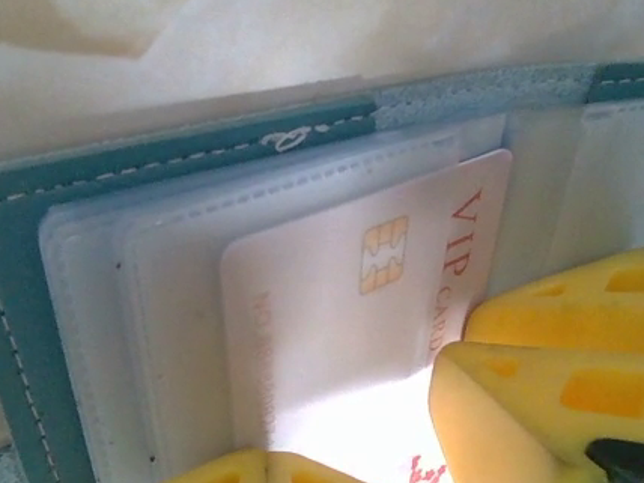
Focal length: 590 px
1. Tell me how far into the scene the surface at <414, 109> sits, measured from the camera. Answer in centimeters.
About 9.0 centimeters.
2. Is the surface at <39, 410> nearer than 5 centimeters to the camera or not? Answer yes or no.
No.
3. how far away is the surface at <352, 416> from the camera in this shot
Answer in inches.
About 4.0 inches.
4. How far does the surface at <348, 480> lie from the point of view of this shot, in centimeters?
About 8.0 centimeters.
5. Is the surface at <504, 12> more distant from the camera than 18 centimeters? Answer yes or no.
No.
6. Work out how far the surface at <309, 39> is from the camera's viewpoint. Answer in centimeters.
About 7.9 centimeters.
